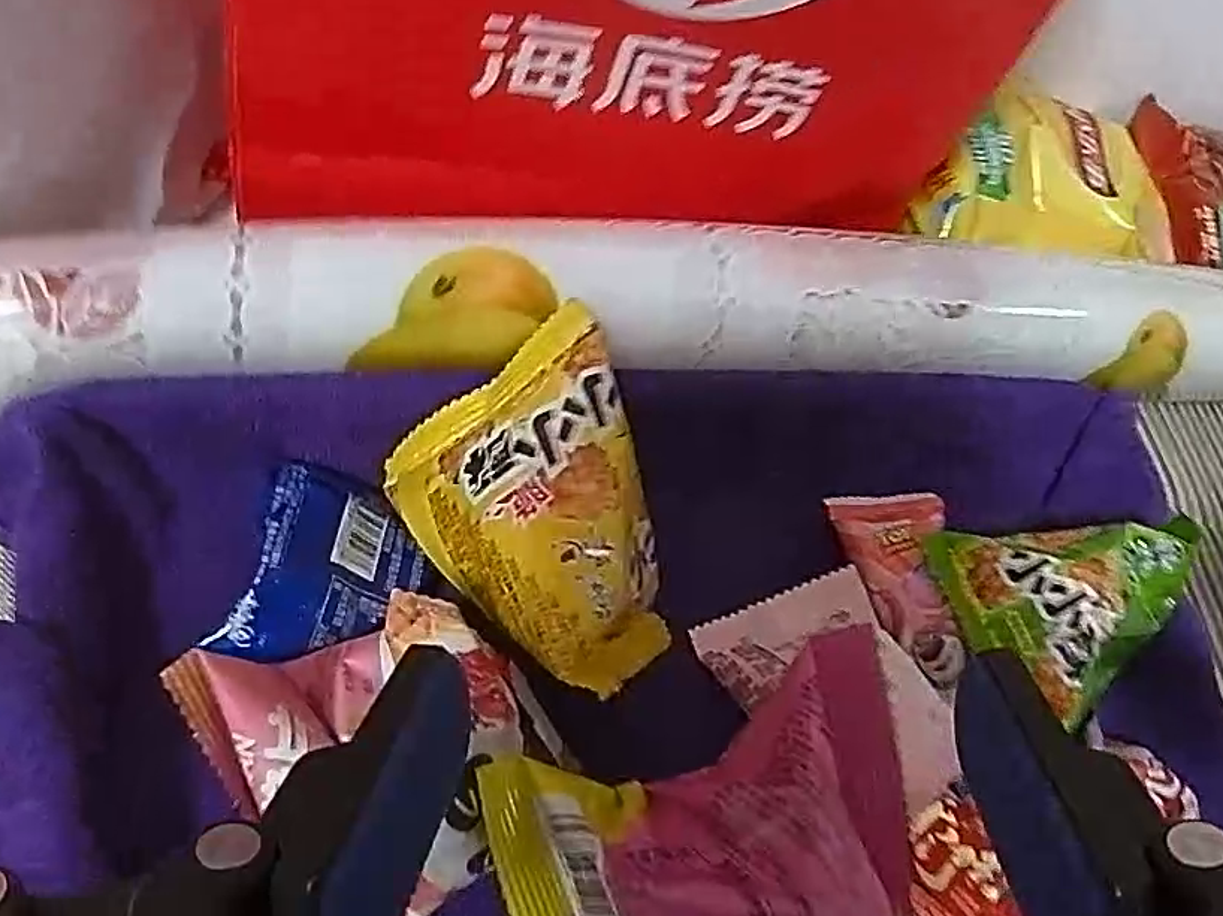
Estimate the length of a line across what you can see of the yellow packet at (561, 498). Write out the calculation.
True span ≈ 6.3 cm
Edges: (470, 392), (650, 600)
Span in pixels = √((650 − 470)² + (600 − 392)²) = 275 px
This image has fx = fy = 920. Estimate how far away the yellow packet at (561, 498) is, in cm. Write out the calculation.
Depth = focal length × true span ÷ span in pixels = 920 × 6.3 ÷ 275 = 21.1 cm
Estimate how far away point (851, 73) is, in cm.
24.3
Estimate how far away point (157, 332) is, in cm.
18.4
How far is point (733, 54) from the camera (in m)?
0.23
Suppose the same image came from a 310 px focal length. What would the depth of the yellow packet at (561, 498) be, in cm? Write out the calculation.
Depth = focal length × true span ÷ span in pixels = 310 × 6.3 ÷ 275 = 7.1 cm
